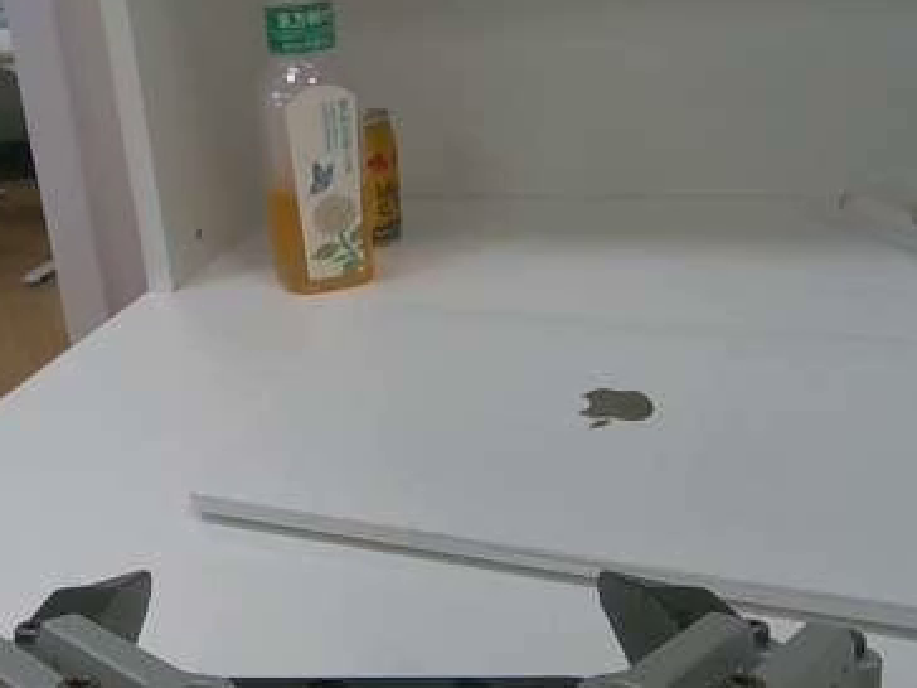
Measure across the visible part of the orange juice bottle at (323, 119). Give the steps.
Actual size: about 5.6 cm
Edge pixels: (265, 125), (358, 116)
Size in pixels = sqrt((358 - 265)^2 + (125 - 116)^2) = 93 px
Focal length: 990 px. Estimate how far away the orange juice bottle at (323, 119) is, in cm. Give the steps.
Depth = focal length * actual size / size in pixels = 990 * 5.6 / 93 = 59.6 cm
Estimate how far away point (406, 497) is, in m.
0.375
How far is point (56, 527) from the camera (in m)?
0.398
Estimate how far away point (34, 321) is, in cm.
289.1
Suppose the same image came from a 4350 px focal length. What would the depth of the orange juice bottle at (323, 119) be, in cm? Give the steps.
Depth = focal length * actual size / size in pixels = 4350 * 5.6 / 93 = 261.9 cm
